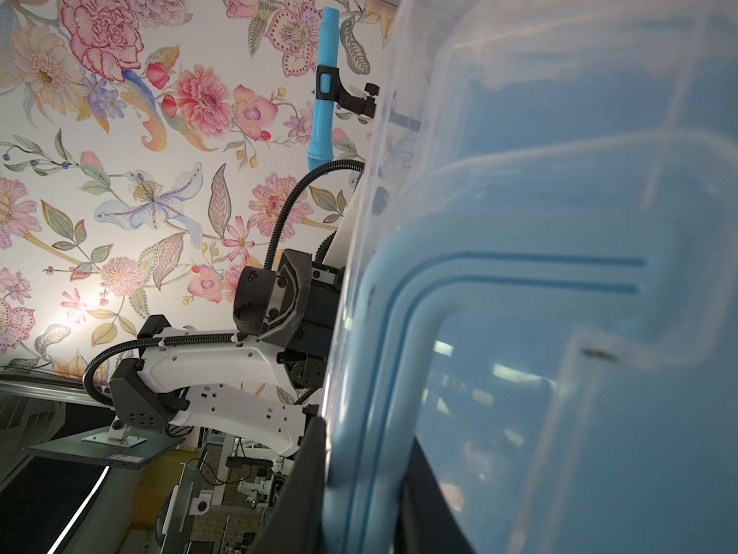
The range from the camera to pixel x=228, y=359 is 344 millimeters.
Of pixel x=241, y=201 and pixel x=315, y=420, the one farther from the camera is pixel x=241, y=201.
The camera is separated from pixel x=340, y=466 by 72 millimeters.
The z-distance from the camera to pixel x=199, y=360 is 349 millimeters.
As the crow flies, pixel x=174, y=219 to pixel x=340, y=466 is 807 millimeters.
